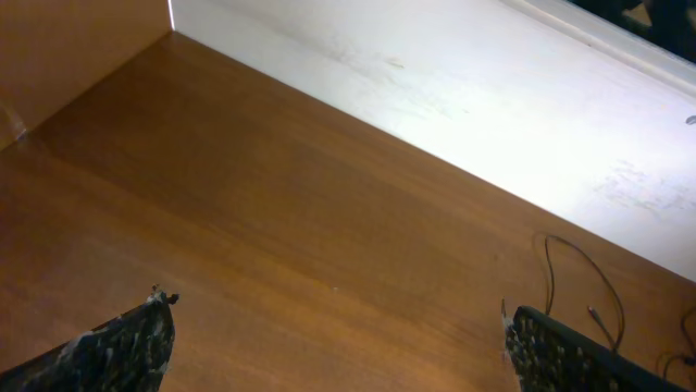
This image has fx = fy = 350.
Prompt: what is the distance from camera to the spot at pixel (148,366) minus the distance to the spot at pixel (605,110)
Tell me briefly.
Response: Depth difference is -22.8 inches.

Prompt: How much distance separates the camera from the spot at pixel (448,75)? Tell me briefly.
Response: It's 27.9 inches away.

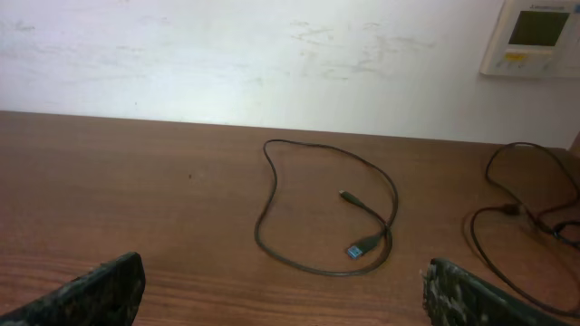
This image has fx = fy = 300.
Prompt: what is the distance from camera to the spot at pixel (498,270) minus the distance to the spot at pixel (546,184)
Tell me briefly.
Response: Depth difference is -6.6 inches.

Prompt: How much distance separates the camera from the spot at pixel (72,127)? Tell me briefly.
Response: It's 23.0 inches away.

